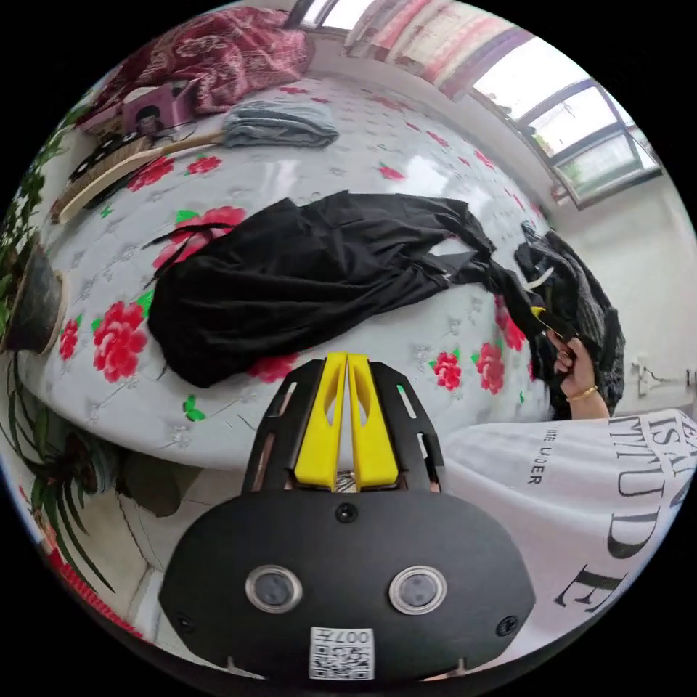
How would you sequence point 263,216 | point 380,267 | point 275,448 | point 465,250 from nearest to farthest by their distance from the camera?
point 275,448 < point 263,216 < point 380,267 < point 465,250

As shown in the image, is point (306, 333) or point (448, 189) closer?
point (306, 333)

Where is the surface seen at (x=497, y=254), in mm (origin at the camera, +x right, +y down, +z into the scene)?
(487, -325, 522)

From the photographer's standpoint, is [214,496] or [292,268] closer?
[292,268]

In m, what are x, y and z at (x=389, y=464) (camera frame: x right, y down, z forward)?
(0.014, 0.039, 0.064)

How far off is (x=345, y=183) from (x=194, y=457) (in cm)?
56.5

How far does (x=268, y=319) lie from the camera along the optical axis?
224 millimetres

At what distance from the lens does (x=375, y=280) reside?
30.2 cm

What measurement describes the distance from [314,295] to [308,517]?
0.240 meters

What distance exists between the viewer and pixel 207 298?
0.616 feet

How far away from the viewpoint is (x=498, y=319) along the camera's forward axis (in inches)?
17.84

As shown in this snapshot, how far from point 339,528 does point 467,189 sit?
0.957 m

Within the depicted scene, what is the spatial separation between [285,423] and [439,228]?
20.97 inches

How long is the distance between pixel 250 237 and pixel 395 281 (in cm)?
23.0

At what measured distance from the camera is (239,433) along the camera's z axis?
9.00 inches

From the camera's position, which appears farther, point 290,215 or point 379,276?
point 379,276

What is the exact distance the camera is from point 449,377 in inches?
14.22

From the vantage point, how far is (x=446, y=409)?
0.346 meters

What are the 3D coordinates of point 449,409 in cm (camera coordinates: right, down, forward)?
(18.6, 10.5, 34.8)

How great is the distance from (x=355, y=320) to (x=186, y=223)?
0.337 metres

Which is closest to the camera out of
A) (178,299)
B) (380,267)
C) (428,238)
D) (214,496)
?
(178,299)

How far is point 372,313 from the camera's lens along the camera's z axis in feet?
0.989

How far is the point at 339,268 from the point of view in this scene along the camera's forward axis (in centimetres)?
26.1
